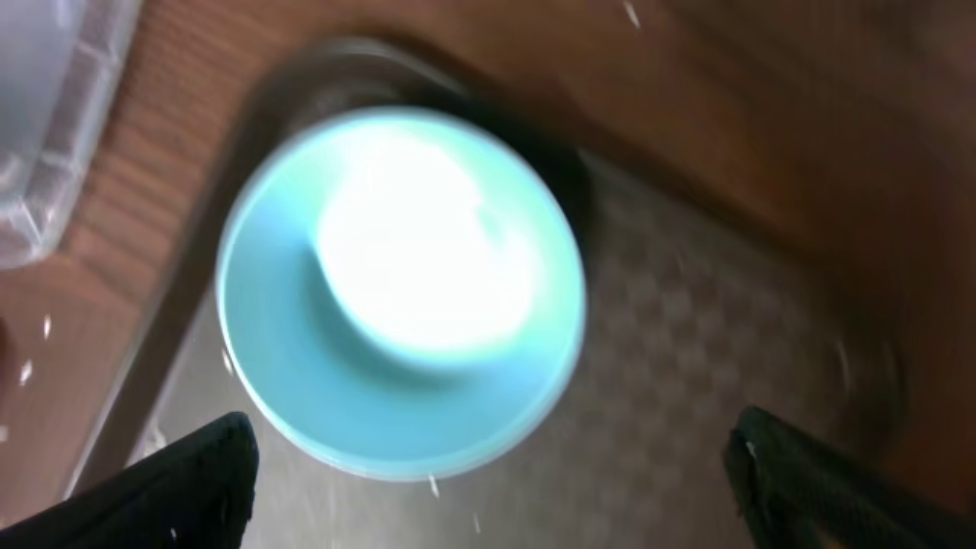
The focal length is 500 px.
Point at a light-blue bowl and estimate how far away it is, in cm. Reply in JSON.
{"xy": [404, 403], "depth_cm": 20.0}
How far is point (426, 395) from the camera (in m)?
0.203
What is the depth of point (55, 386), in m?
0.212
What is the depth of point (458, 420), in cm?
18.9
